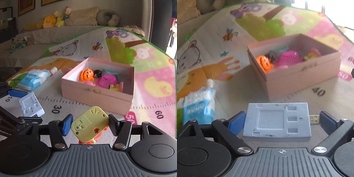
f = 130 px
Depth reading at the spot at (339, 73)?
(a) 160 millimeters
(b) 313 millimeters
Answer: (b)
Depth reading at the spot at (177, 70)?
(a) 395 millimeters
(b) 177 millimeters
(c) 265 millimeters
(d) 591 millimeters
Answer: (d)
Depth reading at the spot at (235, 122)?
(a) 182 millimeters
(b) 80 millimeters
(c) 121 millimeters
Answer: (c)
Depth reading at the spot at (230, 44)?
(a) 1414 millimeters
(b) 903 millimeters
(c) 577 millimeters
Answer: (c)
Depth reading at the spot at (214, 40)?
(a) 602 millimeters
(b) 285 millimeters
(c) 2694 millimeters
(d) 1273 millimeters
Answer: (a)
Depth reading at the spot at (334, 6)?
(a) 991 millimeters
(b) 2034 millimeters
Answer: (b)
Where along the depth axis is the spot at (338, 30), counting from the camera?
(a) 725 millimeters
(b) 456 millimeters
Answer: (b)
